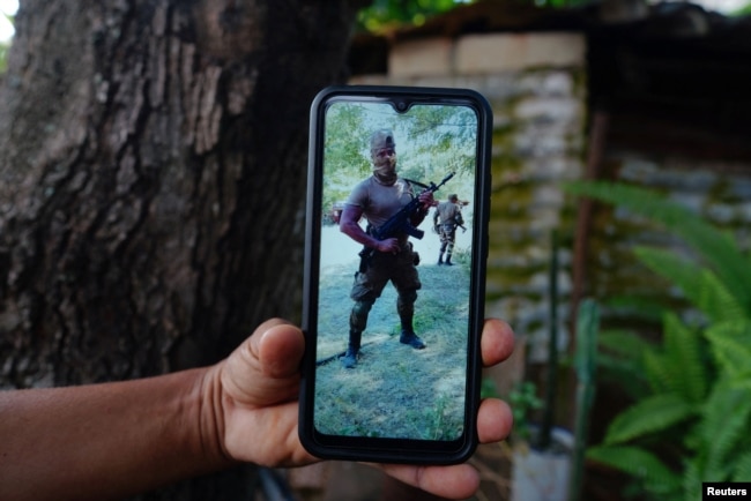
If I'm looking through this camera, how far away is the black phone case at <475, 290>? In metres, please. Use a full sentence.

The black phone case at <475, 290> sits 0.435 metres from the camera.

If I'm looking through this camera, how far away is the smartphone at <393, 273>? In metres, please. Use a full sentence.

The smartphone at <393, 273> sits 0.431 metres from the camera.

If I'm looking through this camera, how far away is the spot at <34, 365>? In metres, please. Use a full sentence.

The spot at <34, 365> sits 0.515 metres from the camera.

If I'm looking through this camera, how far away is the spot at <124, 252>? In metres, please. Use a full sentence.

The spot at <124, 252> sits 0.523 metres from the camera.

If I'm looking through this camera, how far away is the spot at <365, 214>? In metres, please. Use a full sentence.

The spot at <365, 214> sits 0.428 metres from the camera.

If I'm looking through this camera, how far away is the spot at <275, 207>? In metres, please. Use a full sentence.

The spot at <275, 207> sits 0.570 metres from the camera.

